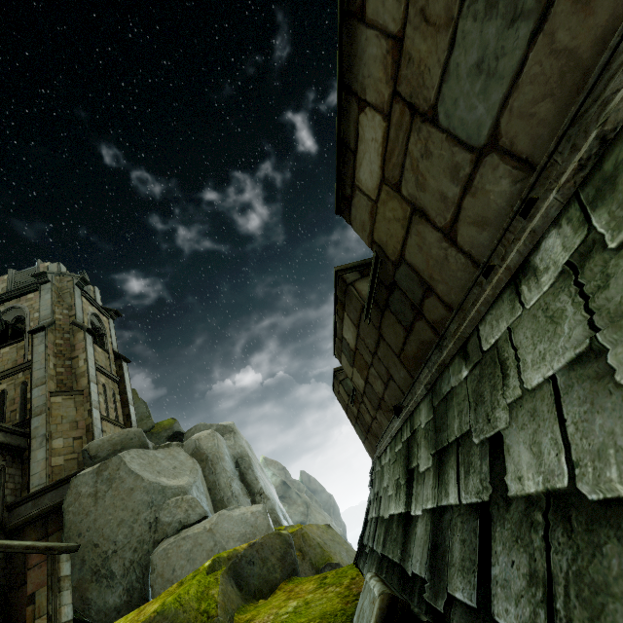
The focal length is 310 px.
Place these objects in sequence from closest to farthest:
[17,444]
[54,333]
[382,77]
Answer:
1. [382,77]
2. [17,444]
3. [54,333]

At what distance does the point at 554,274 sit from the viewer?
1.15 m

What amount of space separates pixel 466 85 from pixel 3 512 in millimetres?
19715

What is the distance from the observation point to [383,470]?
4820mm

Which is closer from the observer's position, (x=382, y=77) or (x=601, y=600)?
(x=601, y=600)

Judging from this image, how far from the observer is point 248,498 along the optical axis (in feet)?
60.0

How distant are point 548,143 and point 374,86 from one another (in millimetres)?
1304

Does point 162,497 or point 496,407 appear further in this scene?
point 162,497

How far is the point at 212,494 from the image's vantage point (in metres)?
16.4

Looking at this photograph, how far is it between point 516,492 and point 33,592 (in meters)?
14.3

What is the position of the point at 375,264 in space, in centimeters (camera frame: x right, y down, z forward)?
(65, -48, 319)

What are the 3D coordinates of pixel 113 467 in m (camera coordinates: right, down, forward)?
(-8.25, 6.50, 12.97)

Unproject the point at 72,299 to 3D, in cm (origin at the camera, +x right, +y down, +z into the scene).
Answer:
(-1604, -82, 2091)

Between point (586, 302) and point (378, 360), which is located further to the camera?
point (378, 360)

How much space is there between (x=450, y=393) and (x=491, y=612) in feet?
3.79

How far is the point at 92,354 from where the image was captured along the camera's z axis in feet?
62.6

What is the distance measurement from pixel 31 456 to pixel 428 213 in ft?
64.1

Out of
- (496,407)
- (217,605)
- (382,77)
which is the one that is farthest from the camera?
(217,605)

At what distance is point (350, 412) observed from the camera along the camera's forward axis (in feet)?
24.0

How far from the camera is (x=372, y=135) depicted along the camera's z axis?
2.38m

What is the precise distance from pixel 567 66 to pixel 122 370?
26.2 metres

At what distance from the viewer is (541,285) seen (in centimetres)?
121

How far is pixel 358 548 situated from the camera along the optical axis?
626 cm
